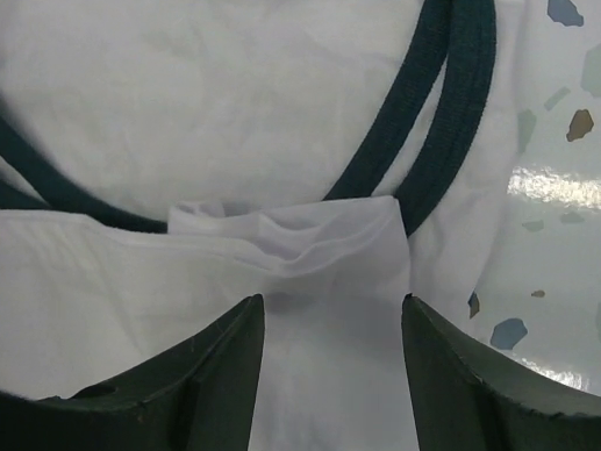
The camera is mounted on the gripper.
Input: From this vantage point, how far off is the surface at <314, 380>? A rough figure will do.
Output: about 0.19 m
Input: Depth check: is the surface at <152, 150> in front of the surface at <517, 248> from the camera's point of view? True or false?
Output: false
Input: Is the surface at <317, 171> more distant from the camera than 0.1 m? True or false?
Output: true
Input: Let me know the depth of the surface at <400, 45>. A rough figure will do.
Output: about 0.18 m
